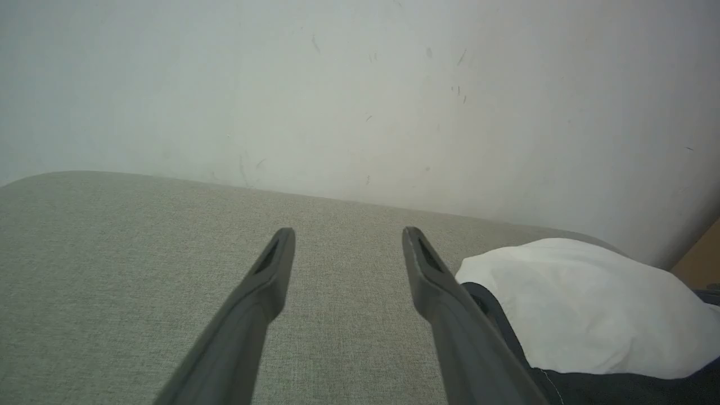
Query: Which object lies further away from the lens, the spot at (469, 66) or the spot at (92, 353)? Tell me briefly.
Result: The spot at (469, 66) is deeper.
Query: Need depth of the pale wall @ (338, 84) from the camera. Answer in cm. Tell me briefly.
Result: It's about 50.4 centimetres away.
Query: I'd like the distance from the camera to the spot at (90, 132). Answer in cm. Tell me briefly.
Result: 49.4 centimetres, roughly.
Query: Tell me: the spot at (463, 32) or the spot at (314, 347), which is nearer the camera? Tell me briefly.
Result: Pretty sure it's the spot at (314, 347).
